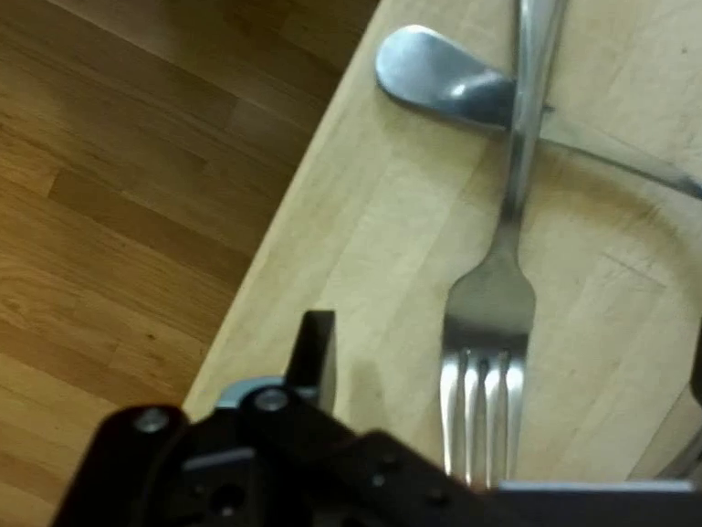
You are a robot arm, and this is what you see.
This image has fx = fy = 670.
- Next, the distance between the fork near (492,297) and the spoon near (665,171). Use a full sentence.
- The Euclidean distance from the fork near (492,297) to the spoon near (665,171) measures 0.061 meters.
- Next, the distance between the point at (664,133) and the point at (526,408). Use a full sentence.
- The Euclidean distance from the point at (664,133) to the point at (526,408) measures 0.093 meters.
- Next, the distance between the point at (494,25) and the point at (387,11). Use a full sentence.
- The Euclidean distance from the point at (494,25) to the point at (387,11) measures 0.030 meters.
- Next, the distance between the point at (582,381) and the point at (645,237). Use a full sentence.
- The Euclidean distance from the point at (582,381) to the point at (645,237) measures 0.048 meters.
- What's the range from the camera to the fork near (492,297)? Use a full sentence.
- The z-distance from the camera to the fork near (492,297) is 0.200 meters.
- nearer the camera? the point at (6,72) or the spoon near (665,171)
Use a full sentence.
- Of the spoon near (665,171) and the point at (6,72), the one nearer the lens is the spoon near (665,171).
